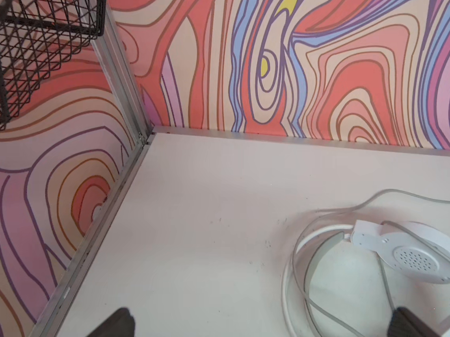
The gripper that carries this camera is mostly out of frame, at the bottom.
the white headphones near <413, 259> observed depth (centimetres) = 33.8
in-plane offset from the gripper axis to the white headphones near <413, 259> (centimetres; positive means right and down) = 19.8, 15.5
